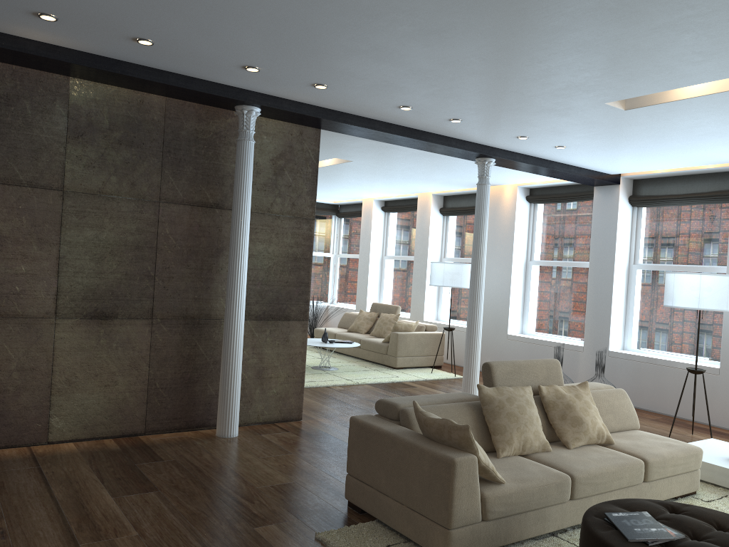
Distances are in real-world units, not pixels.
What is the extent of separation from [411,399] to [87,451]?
8.52ft

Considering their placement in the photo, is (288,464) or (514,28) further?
(288,464)

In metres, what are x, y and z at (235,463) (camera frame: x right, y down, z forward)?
(-0.99, 1.45, 4.83)

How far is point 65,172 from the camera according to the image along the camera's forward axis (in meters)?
4.97

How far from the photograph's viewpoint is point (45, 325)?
4.94 meters

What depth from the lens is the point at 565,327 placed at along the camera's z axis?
9415 millimetres

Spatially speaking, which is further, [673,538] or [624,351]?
[624,351]

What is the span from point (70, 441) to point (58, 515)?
1.54 m

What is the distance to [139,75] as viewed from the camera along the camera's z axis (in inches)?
191

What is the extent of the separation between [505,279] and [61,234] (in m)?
6.83

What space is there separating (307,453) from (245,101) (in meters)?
2.99

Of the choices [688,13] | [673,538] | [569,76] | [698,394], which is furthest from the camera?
[698,394]

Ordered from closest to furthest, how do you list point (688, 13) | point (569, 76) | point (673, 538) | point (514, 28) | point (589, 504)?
point (673, 538), point (688, 13), point (514, 28), point (589, 504), point (569, 76)

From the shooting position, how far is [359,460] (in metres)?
3.97

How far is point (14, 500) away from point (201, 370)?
201 cm

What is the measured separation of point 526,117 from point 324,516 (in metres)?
3.79

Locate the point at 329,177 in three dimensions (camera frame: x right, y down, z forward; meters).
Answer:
(-0.56, -1.56, 10.30)

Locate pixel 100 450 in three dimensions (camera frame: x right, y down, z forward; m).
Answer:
(-2.06, 1.38, 4.93)

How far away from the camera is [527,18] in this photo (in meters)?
3.51

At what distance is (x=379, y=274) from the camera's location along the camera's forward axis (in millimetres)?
13254

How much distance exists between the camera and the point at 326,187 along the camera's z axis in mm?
11622

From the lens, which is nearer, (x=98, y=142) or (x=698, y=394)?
(x=98, y=142)

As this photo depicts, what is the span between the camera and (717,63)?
4.02 metres
